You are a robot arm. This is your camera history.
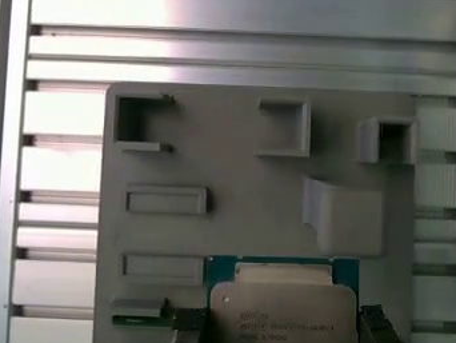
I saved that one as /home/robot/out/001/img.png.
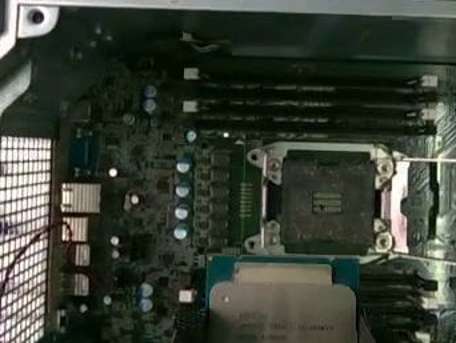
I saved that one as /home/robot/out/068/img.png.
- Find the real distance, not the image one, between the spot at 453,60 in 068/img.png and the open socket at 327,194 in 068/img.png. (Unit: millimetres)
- 115 millimetres
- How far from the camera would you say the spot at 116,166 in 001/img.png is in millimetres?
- 375 millimetres
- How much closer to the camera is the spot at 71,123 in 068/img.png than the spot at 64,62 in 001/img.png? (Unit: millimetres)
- 55 millimetres
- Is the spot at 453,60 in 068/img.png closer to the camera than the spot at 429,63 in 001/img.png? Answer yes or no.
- yes
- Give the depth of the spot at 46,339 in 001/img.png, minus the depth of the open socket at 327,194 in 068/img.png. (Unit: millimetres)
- 51 millimetres
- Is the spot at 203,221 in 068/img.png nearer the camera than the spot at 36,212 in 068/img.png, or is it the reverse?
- the spot at 36,212 in 068/img.png
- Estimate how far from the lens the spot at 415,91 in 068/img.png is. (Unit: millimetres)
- 327 millimetres
